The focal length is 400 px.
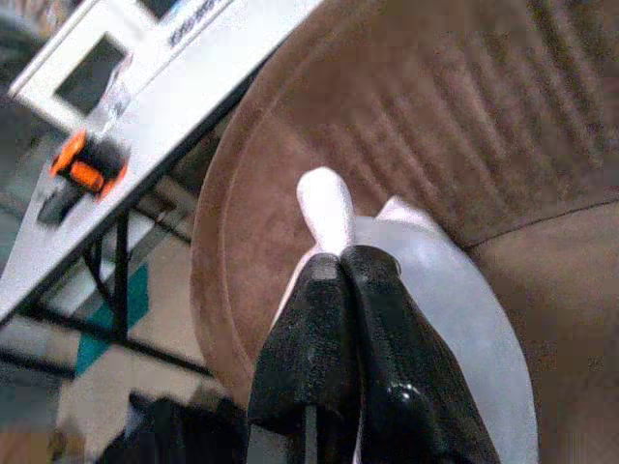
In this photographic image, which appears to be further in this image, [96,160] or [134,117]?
[134,117]

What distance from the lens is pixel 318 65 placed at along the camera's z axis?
500 mm

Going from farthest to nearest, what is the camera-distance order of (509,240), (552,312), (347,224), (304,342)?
(509,240), (552,312), (347,224), (304,342)

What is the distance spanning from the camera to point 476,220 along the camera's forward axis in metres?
0.555

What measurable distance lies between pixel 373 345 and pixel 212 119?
1.912ft

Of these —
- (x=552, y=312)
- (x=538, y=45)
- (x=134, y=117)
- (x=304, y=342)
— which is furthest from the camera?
(x=134, y=117)

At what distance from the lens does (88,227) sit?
656 mm

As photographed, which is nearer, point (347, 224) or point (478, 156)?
point (347, 224)

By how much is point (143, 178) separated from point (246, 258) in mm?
242

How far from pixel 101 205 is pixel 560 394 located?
2.344 ft

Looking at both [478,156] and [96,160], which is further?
[96,160]

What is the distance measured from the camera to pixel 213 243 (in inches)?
20.98

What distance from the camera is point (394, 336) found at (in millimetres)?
63

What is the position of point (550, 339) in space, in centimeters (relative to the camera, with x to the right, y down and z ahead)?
(29.0, 12.9, 48.0)

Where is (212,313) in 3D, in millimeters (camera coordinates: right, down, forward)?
(-132, 105, 521)

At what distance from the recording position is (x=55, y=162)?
2.077 ft

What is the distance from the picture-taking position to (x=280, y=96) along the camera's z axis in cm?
52.5

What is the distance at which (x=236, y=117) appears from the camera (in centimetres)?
53.0

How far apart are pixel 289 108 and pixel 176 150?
0.658 ft

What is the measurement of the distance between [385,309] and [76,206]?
2.653 ft

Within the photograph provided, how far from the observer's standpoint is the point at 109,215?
63.6 cm

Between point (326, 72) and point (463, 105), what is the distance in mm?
173

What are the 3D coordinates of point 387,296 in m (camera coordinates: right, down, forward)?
(0.013, 0.011, 0.071)
